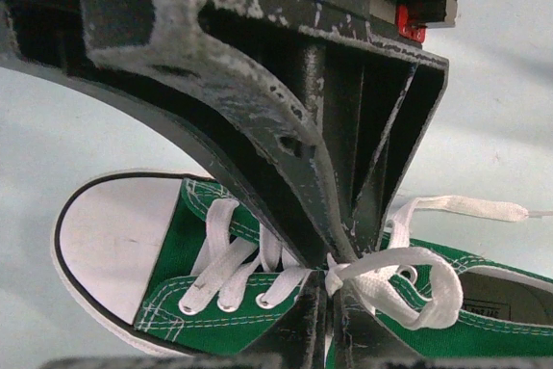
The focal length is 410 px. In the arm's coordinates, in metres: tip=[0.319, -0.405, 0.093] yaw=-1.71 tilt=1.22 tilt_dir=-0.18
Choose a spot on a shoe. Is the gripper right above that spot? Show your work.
Shoe: at (187, 289)
Going straight down, the gripper lands at: (331, 281)
Error right in the image ≈ -0.059 m
Error up in the image ≈ 0.004 m
Image right, in the arm's axes = (cos(yaw), sin(yaw)) = (cos(-1.71), sin(-1.71)) = (-0.139, -0.990)
Image up, in the arm's axes = (-sin(yaw), cos(yaw)) = (0.990, -0.139)
Move = error right · image right + error up · image up = -0.059 · (-0.139, -0.990) + 0.004 · (0.990, -0.139) = (0.012, 0.058) m
Target = tip + move = (0.319, -0.405) + (0.012, 0.058) = (0.331, -0.347) m
Distance to move = √(0.012² + 0.058²) = 0.059 m
Lined up (within 0.02 m)? 0.059 ≥ 0.02, so no
